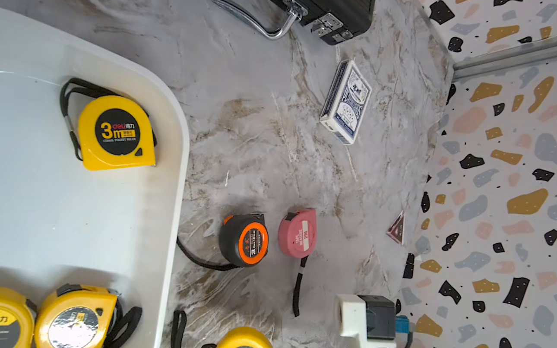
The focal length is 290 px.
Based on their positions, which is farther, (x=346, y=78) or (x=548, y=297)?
(x=548, y=297)

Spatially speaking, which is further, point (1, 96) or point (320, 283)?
point (320, 283)

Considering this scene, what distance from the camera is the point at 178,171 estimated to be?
0.759 feet

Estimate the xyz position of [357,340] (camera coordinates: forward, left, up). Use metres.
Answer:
(0.242, -0.067, -0.133)

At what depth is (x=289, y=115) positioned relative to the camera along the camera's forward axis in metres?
0.40

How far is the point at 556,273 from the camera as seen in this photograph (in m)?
0.54

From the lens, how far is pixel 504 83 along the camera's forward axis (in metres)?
0.71

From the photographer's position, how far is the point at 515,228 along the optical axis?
1.970 feet

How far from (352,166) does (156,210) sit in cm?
33.4

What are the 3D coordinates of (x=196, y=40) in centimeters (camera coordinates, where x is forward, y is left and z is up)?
(30.7, 8.6, 12.4)

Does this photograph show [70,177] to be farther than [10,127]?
Yes

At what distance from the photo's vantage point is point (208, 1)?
0.32m

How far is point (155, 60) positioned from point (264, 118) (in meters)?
0.14

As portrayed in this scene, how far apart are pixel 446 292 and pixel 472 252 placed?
3.63 inches

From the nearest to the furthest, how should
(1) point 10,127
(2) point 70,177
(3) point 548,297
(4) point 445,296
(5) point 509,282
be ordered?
(1) point 10,127 < (2) point 70,177 < (3) point 548,297 < (5) point 509,282 < (4) point 445,296

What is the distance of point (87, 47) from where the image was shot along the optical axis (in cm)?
18.7

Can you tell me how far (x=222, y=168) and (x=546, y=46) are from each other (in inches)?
27.40

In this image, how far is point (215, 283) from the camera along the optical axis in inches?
12.82

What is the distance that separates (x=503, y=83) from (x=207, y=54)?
676 millimetres

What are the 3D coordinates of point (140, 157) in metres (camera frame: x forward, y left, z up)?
(0.242, 0.120, 0.013)

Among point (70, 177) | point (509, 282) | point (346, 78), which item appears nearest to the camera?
point (70, 177)

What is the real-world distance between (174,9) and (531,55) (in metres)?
0.71

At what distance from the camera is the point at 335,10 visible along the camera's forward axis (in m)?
0.36
